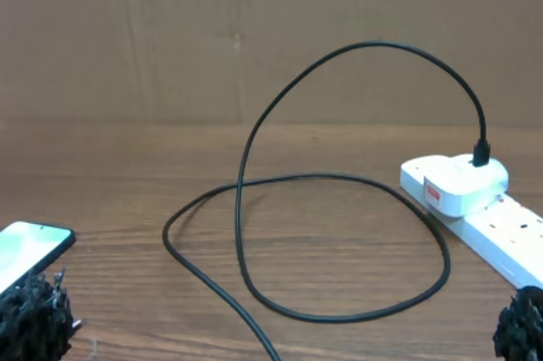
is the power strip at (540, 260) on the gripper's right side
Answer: Yes.
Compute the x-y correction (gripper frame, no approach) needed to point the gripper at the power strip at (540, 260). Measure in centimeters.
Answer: Right by 18.0 centimeters, down by 14.4 centimeters.
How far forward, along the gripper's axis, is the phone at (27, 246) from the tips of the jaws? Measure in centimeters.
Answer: 25.1 centimeters.
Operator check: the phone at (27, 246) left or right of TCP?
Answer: Left.
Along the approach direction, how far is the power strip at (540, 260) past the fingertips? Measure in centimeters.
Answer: 19.3 centimeters.
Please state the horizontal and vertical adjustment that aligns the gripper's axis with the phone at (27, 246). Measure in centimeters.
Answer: Left by 24.1 centimeters, down by 17.9 centimeters.
